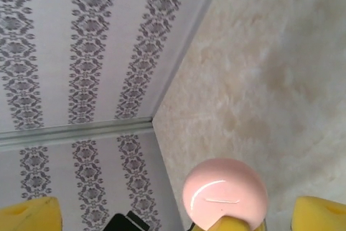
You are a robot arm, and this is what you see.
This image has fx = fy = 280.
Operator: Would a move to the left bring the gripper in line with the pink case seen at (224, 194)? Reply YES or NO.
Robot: NO
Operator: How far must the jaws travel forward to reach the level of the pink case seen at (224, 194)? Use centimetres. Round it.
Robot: 5
